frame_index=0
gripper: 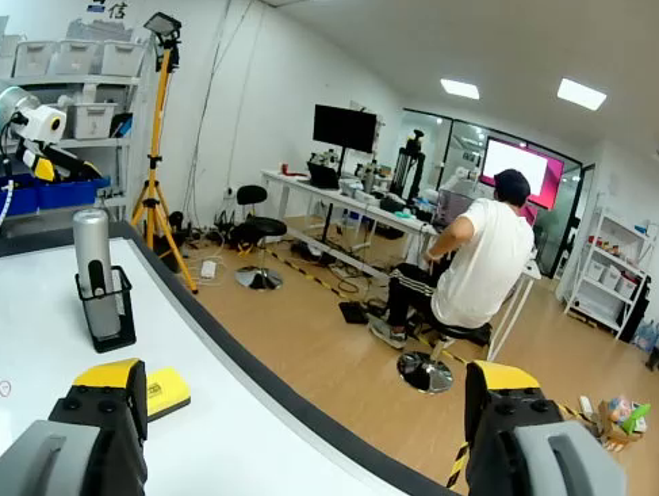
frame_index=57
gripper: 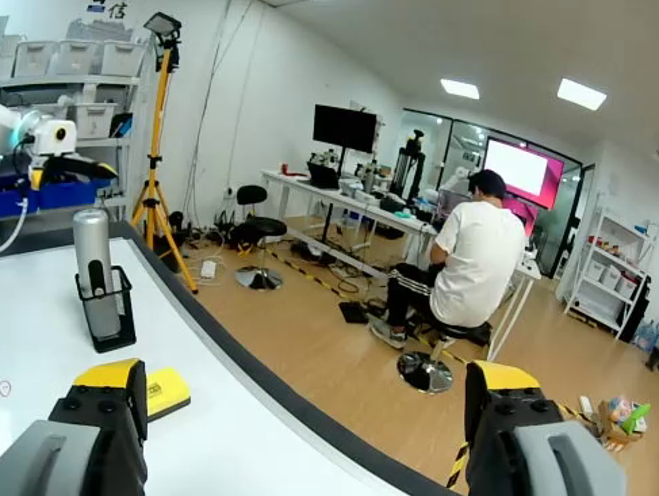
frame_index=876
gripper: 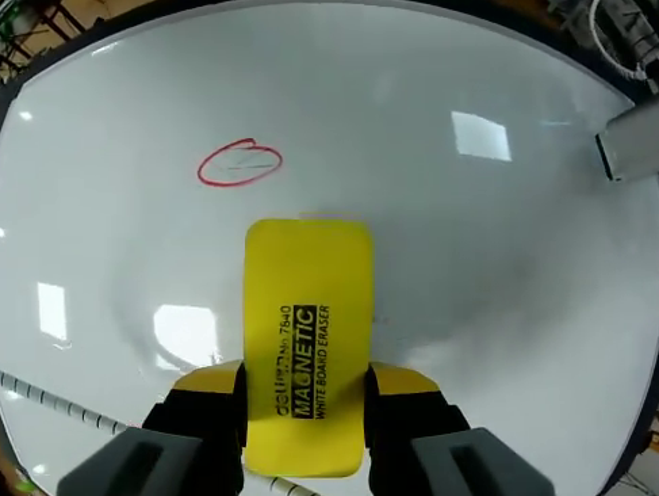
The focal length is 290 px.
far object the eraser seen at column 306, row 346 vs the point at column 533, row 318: The point at column 533, row 318
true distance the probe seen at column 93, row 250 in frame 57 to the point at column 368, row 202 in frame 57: 1.84 metres
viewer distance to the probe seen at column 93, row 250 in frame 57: 0.26 metres
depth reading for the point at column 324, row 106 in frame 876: 0.16 metres
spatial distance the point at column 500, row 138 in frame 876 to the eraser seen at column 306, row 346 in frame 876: 0.18 metres
